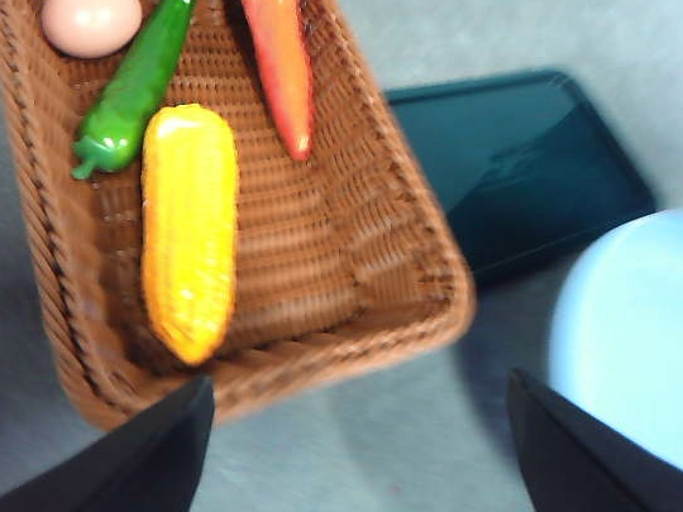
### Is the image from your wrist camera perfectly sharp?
No, it looks somewhat soft and blurry.

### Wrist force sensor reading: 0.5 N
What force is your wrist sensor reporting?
0.5 N

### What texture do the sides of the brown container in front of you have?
A woven, wicker-like texture

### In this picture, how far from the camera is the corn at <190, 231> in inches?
10.9

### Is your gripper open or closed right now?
It is open, with its two fingers spread well apart.

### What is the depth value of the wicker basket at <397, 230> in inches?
13.0

